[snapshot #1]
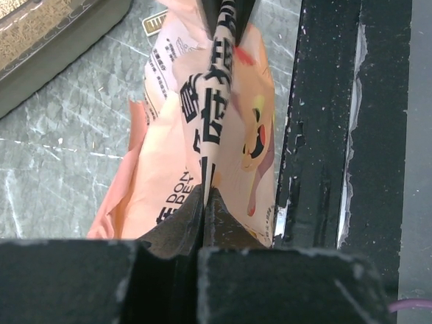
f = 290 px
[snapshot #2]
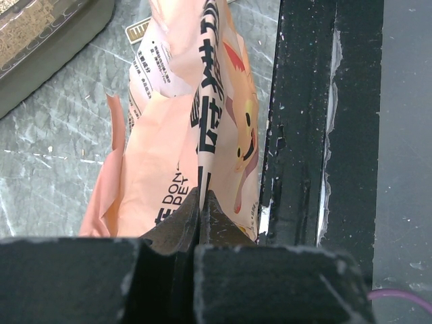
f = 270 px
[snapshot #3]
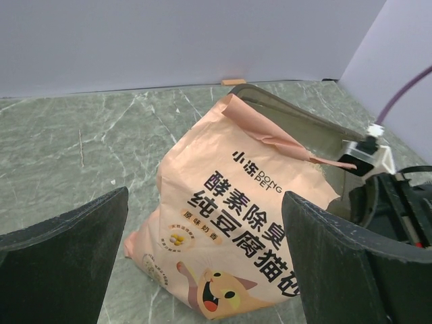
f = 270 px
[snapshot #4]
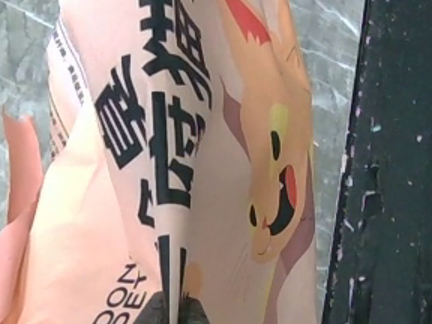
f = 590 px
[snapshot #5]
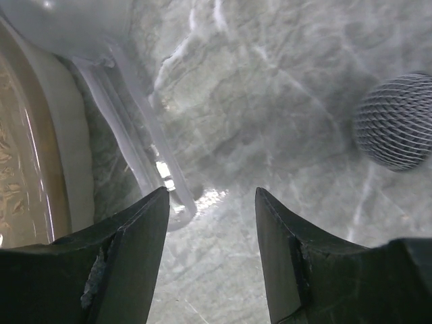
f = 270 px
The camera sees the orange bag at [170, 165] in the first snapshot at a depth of 18.1 centimeters.
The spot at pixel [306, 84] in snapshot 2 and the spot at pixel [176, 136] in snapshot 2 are 19.1 centimeters apart.
